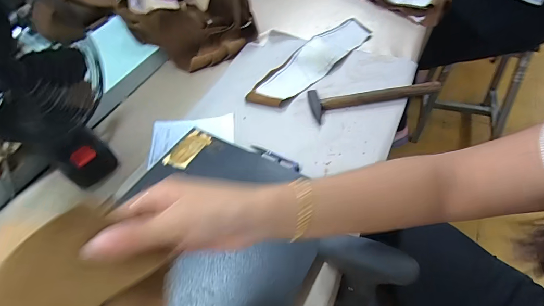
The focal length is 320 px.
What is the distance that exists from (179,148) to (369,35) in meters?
0.486

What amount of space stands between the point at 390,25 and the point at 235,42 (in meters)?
0.369

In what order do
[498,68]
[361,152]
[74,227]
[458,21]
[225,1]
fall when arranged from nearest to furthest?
1. [74,227]
2. [361,152]
3. [225,1]
4. [458,21]
5. [498,68]

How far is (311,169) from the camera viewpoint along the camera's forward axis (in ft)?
1.688

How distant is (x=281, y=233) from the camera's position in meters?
0.289

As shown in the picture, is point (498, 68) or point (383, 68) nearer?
point (383, 68)

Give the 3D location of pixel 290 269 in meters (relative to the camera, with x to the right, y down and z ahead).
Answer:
(0.026, 0.148, 0.404)

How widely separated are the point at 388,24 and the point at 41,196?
76.9 centimetres

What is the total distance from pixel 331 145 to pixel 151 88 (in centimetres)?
39.7

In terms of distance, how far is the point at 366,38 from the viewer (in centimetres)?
70.3

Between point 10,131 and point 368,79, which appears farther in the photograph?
point 368,79

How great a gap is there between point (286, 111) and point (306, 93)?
0.056m

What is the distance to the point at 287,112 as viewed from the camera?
0.603m

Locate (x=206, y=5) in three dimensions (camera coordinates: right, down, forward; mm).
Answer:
(-140, -328, 719)

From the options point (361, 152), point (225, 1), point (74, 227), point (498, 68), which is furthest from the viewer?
point (498, 68)

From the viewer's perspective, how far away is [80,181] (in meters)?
0.545

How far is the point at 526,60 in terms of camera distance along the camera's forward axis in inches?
38.29

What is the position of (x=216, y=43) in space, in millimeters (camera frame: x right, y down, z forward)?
(-120, -246, 726)

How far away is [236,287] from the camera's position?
40.4cm

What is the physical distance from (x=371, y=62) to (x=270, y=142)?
11.57 inches

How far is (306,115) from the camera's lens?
588mm

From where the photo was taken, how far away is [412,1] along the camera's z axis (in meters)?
0.731
